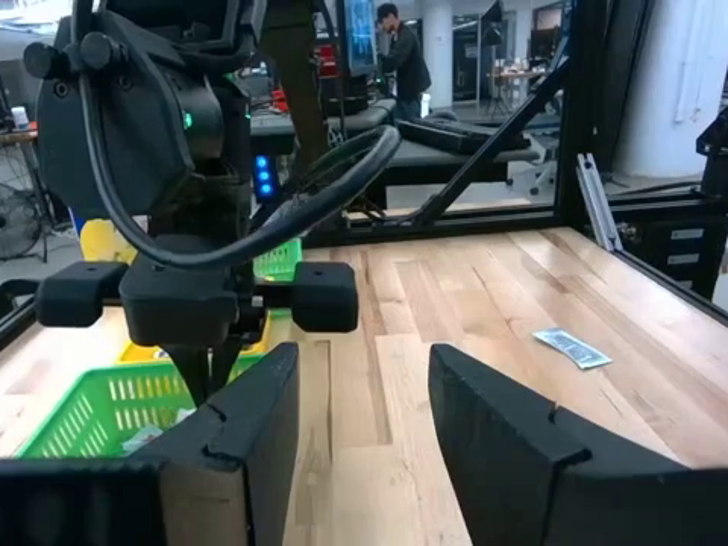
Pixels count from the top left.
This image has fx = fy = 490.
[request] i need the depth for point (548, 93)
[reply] 77.7 cm
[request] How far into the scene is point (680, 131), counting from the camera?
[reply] 360.9 cm
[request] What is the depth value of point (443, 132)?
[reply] 120.1 cm
